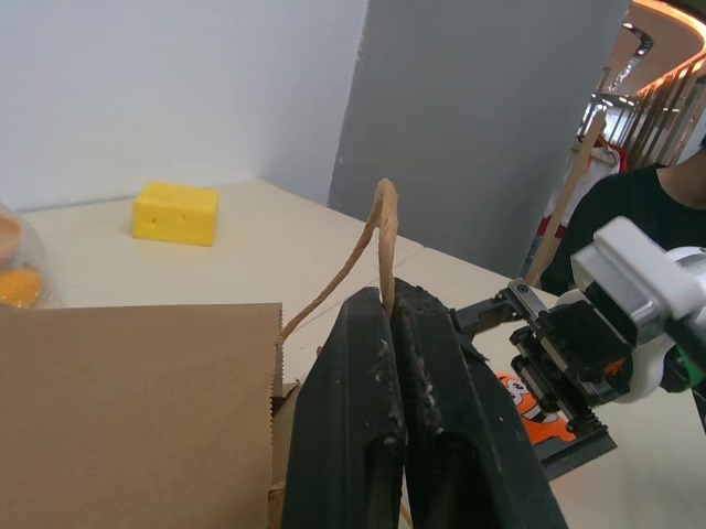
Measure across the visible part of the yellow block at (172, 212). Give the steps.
Physical span ~ 9.5 cm
Edges: (133, 208), (215, 218)
Span in the image = sqrt((215 - 133)**2 + (218 - 208)**2) = 83 px
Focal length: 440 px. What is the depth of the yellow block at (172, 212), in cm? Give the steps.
Distance from the camera = focal length * physical span / span in the image = 440 * 9.5 / 83 = 50.4 cm
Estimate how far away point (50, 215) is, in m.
0.539
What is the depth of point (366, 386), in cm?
6.0
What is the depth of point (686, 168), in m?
0.885
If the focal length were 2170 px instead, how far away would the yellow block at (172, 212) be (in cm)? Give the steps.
Distance from the camera = focal length * physical span / span in the image = 2170 * 9.5 / 83 = 248.4 cm
